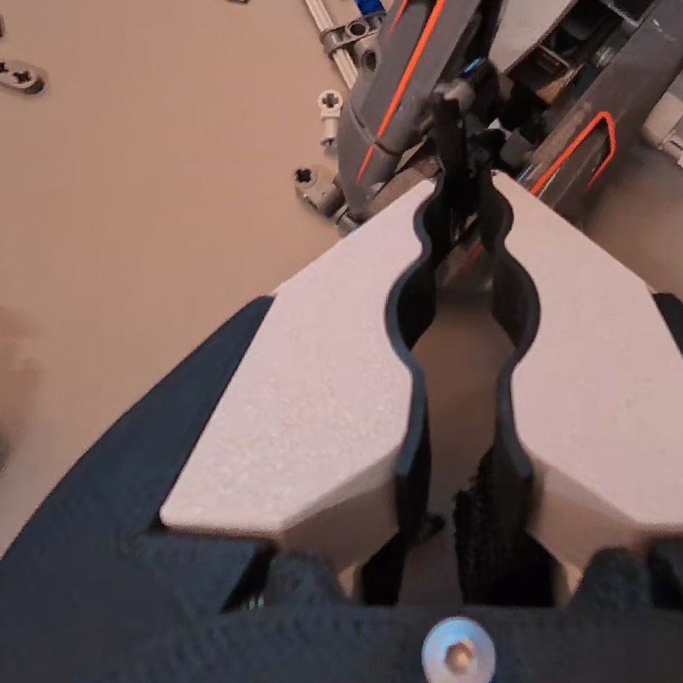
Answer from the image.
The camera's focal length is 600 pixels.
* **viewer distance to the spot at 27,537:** 7cm
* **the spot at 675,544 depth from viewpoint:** 6cm
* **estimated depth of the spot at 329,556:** 7cm
